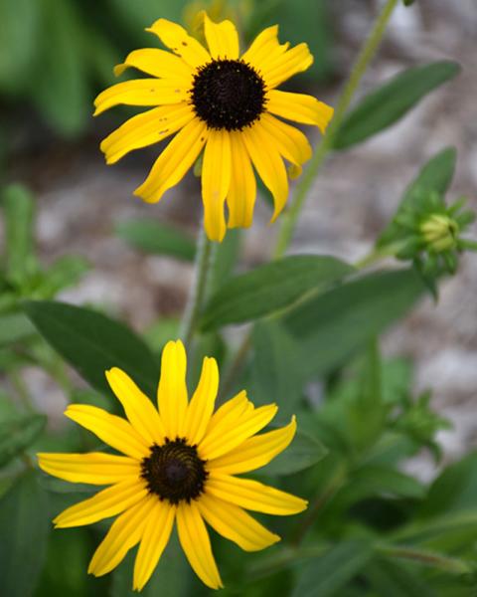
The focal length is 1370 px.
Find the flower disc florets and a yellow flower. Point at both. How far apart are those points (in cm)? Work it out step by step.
Flower disc florets: pixel (228, 95), depth ≈ 29.3 cm
Yellow flower: pixel (175, 471), depth ≈ 28.1 cm
Offset in the image plane ≈ 7.9 cm
Depth offset = 29.3 - 28.1 = 1.2 cm
Straight-line distance = √(offset in the image plane² + depth offset²) = √(7.9² + 1.2²) = 8.0 cm
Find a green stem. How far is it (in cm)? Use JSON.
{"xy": [197, 288], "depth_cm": 34.4}
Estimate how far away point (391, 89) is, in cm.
38.0
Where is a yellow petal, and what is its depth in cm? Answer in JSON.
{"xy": [216, 182], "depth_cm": 29.4}
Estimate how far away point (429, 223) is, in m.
0.336
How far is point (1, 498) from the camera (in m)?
0.330
